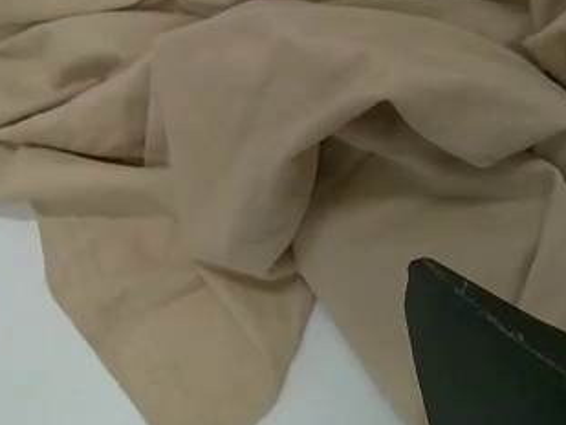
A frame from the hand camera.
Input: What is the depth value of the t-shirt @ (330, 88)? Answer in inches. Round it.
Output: around 8 in
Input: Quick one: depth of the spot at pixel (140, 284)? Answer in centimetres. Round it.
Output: around 34 cm
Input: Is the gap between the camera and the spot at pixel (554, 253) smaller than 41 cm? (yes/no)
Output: yes
